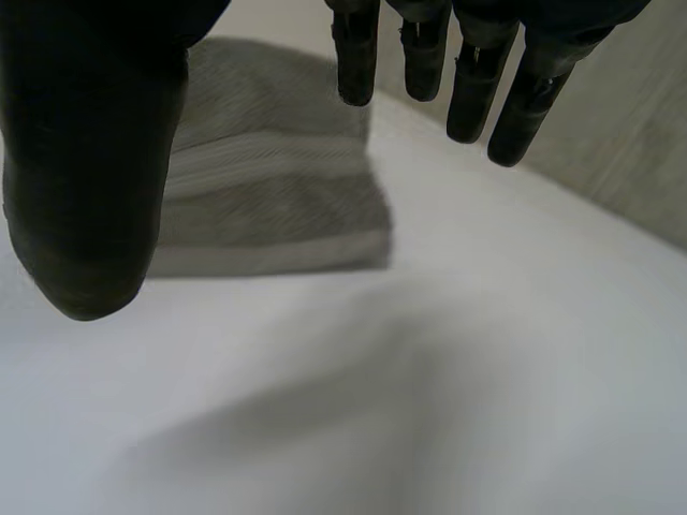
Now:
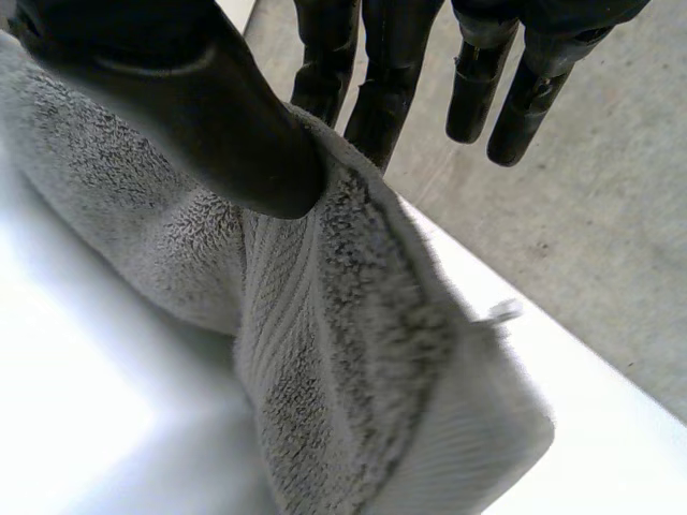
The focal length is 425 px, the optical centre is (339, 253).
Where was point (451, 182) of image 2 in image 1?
[641, 165]
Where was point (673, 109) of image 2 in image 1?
out of view
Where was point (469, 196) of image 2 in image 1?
[672, 179]
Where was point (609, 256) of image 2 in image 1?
out of view
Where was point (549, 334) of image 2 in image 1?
out of view
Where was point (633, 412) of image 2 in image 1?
out of view
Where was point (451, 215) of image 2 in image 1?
[645, 205]
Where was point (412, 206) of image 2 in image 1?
[586, 201]
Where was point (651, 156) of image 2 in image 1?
out of view
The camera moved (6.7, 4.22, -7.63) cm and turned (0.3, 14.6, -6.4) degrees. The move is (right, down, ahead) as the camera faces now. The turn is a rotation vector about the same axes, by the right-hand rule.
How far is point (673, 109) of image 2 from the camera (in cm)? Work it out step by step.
In image 1: out of view, so can't triangulate
Estimated depth ≈ 52.9 cm
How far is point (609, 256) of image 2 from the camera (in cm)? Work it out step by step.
In image 1: out of view, so can't triangulate
Estimated depth ≈ 58.2 cm
